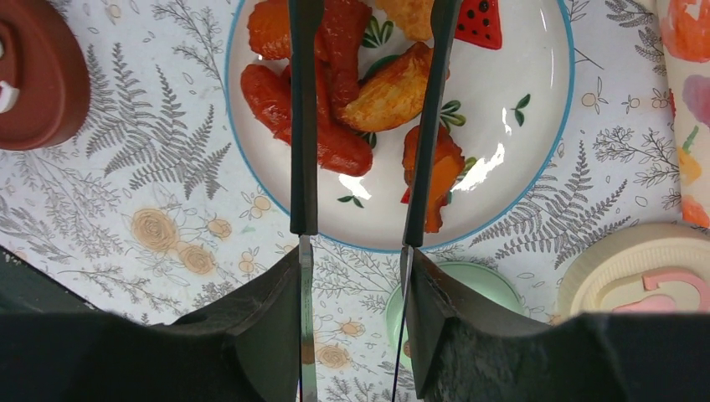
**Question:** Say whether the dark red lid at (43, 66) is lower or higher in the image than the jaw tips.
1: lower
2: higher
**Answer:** 2

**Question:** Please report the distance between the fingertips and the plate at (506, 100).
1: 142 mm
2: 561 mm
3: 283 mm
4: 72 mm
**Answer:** 1

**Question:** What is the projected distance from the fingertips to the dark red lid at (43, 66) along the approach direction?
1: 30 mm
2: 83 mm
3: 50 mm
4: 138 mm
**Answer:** 4

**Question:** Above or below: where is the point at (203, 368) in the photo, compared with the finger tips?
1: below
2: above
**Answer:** 1

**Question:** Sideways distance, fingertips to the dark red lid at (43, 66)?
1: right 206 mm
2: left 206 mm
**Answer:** 2

